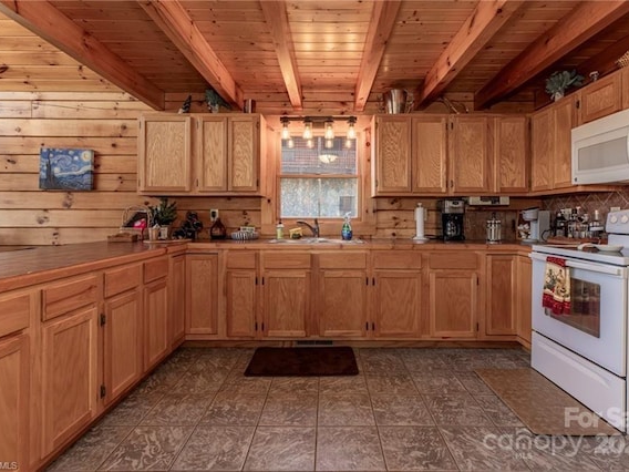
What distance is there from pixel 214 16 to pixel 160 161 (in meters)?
1.45

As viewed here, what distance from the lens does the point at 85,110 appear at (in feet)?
12.3

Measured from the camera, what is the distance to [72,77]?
3554 millimetres

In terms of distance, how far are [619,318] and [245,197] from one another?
319 centimetres

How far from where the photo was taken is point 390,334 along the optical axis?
309 cm

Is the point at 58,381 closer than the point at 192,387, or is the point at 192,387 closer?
the point at 58,381

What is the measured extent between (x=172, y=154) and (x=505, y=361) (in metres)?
3.50

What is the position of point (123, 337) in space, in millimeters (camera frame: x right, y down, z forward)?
(-1163, 618, 2164)

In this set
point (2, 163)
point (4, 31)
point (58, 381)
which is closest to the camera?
point (58, 381)

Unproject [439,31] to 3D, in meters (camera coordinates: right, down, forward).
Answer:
(0.95, -1.56, 2.64)

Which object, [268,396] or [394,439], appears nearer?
[394,439]

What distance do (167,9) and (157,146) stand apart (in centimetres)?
143

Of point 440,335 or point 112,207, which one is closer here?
point 440,335

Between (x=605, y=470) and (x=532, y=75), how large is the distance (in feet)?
9.32

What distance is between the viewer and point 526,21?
2.50m

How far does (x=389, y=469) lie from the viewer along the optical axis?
161 centimetres

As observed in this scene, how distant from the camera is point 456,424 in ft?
6.37

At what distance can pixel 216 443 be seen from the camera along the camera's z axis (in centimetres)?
182

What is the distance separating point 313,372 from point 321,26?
2.59 metres

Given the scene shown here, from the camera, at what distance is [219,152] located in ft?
11.1

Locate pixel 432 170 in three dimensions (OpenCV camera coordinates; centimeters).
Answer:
(114, -64, 335)

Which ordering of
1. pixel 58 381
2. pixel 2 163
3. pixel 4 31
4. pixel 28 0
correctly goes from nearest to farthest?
pixel 58 381 < pixel 28 0 < pixel 4 31 < pixel 2 163

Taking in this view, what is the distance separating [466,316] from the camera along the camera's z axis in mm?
3081
